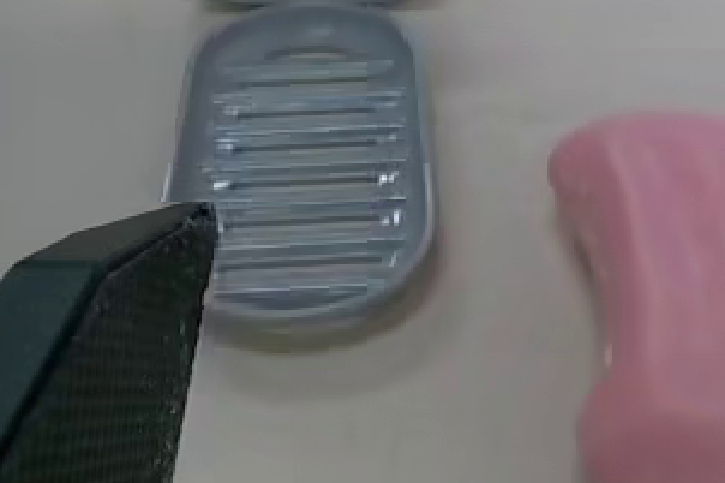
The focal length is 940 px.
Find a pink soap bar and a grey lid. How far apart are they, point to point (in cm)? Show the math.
Pink soap bar: at (723, 438), depth ≈ 12.8 cm
Grey lid: at (303, 138), depth ≈ 19.7 cm
Offset in the image plane ≈ 8.0 cm
Depth offset = 19.7 - 12.8 = 6.9 cm
Total distance = sqrt(offset in the image plane^2 + depth offset^2) = sqrt(8.0^2 + 6.9^2) = 10.6 cm
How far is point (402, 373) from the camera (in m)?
0.152
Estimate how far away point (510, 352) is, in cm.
15.4
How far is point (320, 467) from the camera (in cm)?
13.7
